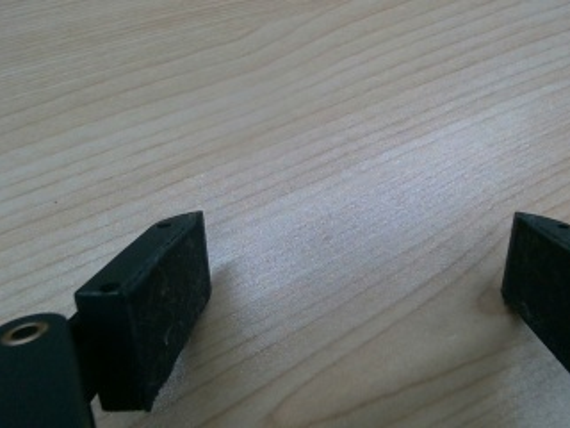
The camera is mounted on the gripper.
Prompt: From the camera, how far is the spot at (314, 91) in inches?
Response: About 5 inches.

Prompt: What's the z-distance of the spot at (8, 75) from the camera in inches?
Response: I'd estimate 6 inches.

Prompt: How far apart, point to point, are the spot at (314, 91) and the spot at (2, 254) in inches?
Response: Around 4 inches, point to point.

